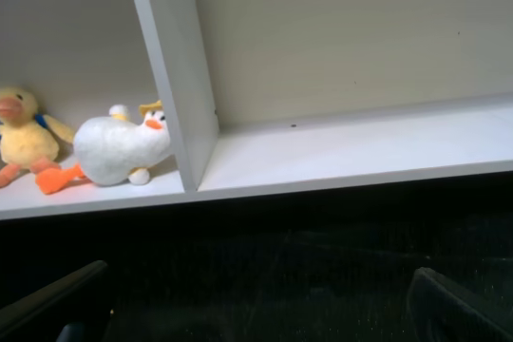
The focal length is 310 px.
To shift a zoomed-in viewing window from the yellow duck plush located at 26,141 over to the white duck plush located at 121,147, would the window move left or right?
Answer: Right.
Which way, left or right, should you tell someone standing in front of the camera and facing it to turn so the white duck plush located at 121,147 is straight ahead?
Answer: Right.
